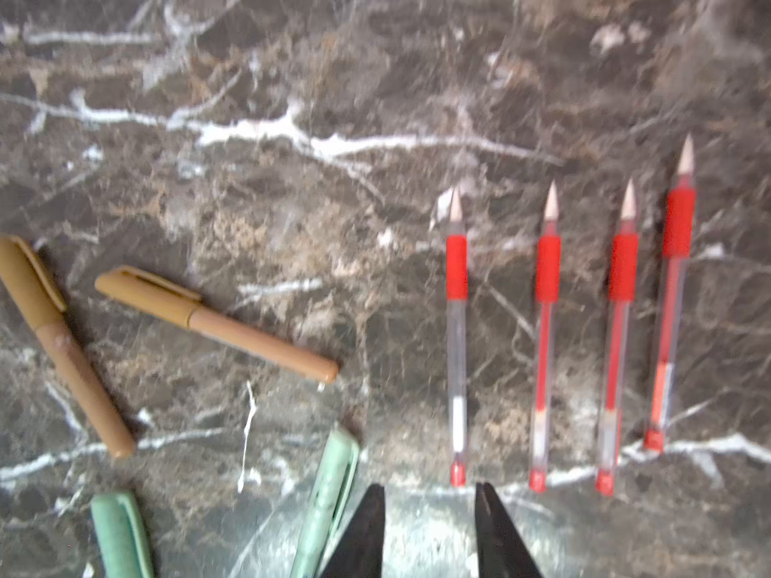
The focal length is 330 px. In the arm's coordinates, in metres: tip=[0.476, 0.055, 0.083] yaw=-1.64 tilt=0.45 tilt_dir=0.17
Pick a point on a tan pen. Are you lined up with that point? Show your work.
Tan pen: at (133, 285)
Where the gripper would land: (439, 389)
Error right in the picture ≈ -0.162 m
Error up in the picture ≈ 0.049 m
Picture right, in the arm's axes = (cos(yaw), sin(yaw)) = (cos(-1.64), sin(-1.64)) = (-0.069, -0.998)
Picture up, in the arm's axes = (-sin(yaw), cos(yaw)) = (0.998, -0.069)
Move = error right × picture right + error up × picture up = -0.162 × (-0.069, -0.998) + 0.049 × (0.998, -0.069) = (0.060, 0.158) m
Target = tip + move = (0.476, 0.055) + (0.060, 0.158) = (0.536, 0.213) m
Distance to move = √(0.060² + 0.158²) = 0.169 m
Lined up (within 0.02 m)? 0.169 ≥ 0.02, so no
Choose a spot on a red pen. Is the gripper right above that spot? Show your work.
Red pen: at (679, 217)
Where the gripper would land: (439, 389)
Error right in the picture ≈ 0.111 m
Error up in the picture ≈ 0.079 m
Picture right, in the arm's axes = (cos(yaw), sin(yaw)) = (cos(-1.64), sin(-1.64)) = (-0.069, -0.998)
Picture up, in the arm's axes = (-sin(yaw), cos(yaw)) = (0.998, -0.069)
Move = error right × picture right + error up × picture up = 0.111 × (-0.069, -0.998) + 0.079 × (0.998, -0.069) = (0.071, -0.116) m
Target = tip + move = (0.476, 0.055) + (0.071, -0.116) = (0.547, -0.061) m
Distance to move = √(0.071² + (-0.116)²) = 0.136 m
Lined up (within 0.02 m)? 0.136 ≥ 0.02, so no
